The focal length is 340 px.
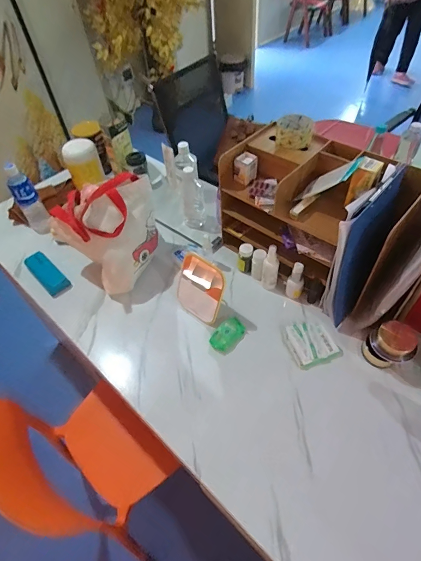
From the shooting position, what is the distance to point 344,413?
65.7 centimetres

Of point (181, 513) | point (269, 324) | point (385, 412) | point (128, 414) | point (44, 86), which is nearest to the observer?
point (385, 412)

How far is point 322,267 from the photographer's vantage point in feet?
2.552

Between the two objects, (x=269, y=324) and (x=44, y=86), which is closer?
(x=269, y=324)

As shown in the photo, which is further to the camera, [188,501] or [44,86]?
[44,86]

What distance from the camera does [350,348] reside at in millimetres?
758

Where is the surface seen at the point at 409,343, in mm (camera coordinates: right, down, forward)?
(396, 126, 682)

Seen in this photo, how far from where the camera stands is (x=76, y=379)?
163.4cm

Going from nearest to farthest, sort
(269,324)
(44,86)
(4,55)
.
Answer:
(269,324) → (4,55) → (44,86)

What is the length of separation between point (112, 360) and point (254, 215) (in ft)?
1.579

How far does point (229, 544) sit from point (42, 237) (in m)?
1.196

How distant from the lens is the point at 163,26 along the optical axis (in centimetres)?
238.3

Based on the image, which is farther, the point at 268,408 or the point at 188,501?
the point at 188,501

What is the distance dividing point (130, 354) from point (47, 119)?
2.261 m

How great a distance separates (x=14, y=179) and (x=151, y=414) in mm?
745

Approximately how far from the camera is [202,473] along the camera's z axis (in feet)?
2.061

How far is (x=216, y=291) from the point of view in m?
0.804

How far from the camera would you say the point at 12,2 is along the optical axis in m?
2.031

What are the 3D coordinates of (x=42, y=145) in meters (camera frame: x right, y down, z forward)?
(-1.157, -0.928, 2.353)

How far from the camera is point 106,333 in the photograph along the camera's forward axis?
0.824 meters

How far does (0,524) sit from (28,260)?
1.015 m

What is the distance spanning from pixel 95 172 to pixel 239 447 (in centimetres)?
93.2

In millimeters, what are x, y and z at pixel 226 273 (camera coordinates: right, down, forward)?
(43, -20, 913)
